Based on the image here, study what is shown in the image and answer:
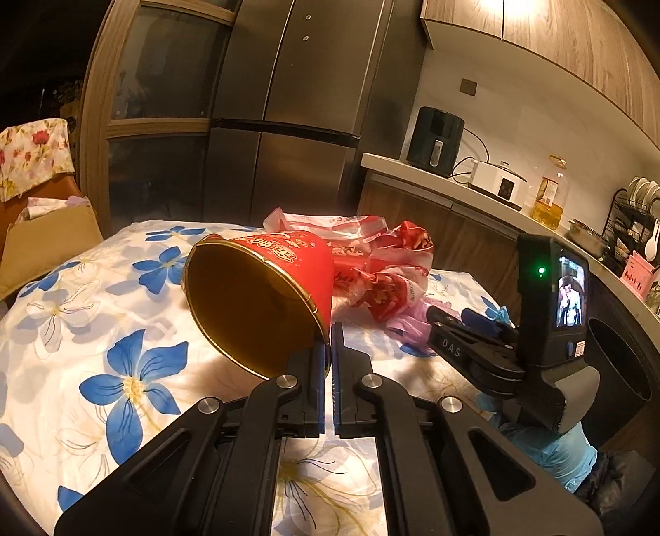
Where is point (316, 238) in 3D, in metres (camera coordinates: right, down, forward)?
(-0.008, -0.020, 0.168)

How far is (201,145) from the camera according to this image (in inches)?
40.33

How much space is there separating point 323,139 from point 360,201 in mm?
269

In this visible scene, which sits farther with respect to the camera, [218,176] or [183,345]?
[218,176]

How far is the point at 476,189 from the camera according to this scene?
0.927 meters

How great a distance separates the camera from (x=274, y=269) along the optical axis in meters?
0.098

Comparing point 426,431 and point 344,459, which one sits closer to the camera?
point 426,431

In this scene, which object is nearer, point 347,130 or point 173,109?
point 347,130

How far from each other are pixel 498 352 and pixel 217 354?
20.6 centimetres

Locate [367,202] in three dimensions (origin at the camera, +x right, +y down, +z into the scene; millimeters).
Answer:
(141, -243, 893)

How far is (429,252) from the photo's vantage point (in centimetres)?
23.8

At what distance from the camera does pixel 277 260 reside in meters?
0.103

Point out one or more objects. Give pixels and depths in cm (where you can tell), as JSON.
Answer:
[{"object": "fridge", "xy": [289, 103], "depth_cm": 73.8}, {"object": "black bin", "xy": [619, 363]}, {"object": "cardboard box", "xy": [45, 243]}, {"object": "red paper cup", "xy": [264, 297], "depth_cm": 16.7}]

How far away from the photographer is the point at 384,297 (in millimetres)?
251

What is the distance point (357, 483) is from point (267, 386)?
115 millimetres

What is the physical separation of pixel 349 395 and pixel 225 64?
4.190 feet

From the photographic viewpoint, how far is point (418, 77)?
1007 mm

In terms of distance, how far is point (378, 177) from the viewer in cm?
83.9
